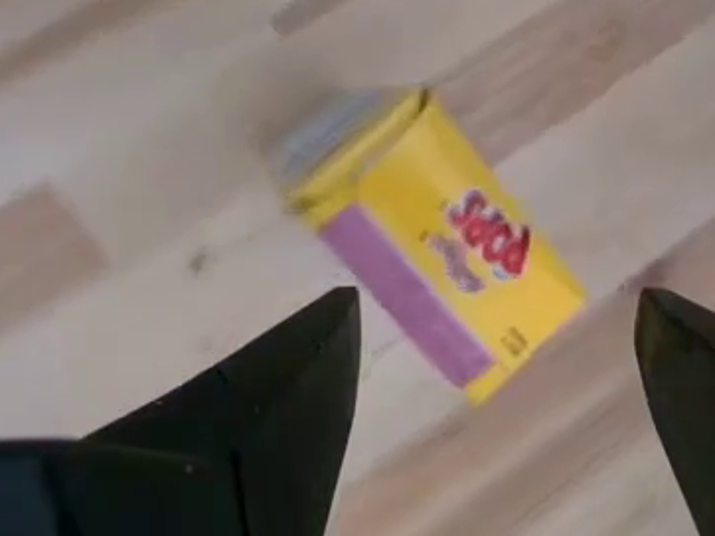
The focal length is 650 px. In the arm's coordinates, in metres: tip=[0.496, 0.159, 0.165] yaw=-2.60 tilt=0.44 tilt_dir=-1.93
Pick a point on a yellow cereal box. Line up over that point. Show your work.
Yellow cereal box: pixel (401, 200)
Spot straight below the gripper: (423, 273)
Error right in the image: about -0.006 m
Error up in the image: about 0.017 m
Image right, in the arm's axes = (cos(yaw), sin(yaw)) = (cos(-2.60), sin(-2.60)) = (-0.857, -0.516)
Image up, in the arm's axes = (-sin(yaw), cos(yaw)) = (0.516, -0.857)
Move = error right * image right + error up * image up = -0.006 * (-0.857, -0.516) + 0.017 * (0.516, -0.857) = (0.014, -0.011) m
Target = tip + move = (0.496, 0.159) + (0.014, -0.011) = (0.510, 0.148) m
Distance to move = sqrt(0.014^2 + (-0.011)^2) = 0.018 m
Lined up already (within 0.02 m)? 0.018 < 0.02, so yes
